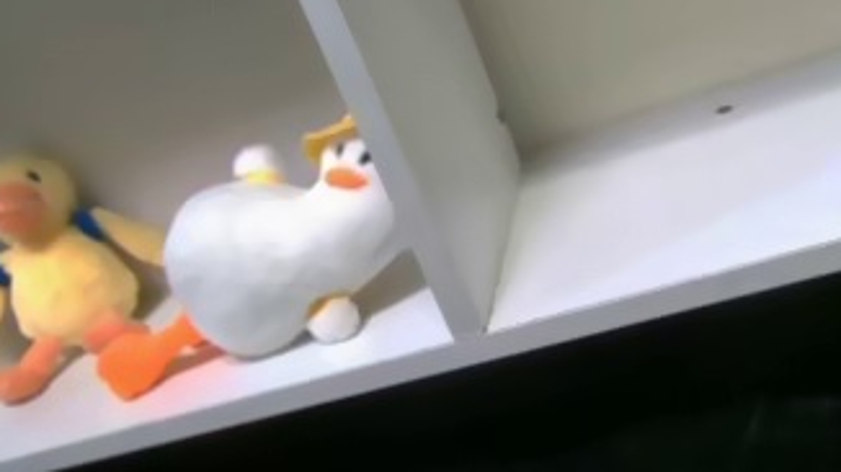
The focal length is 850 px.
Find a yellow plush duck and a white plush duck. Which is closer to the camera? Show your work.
Yellow plush duck: pixel (68, 279), depth ≈ 44.6 cm
White plush duck: pixel (279, 246), depth ≈ 34.2 cm
Depths: 34.2 < 44.6
Closer to the camera: white plush duck
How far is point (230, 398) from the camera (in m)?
0.355
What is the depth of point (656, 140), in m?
0.430
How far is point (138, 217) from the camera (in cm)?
48.6
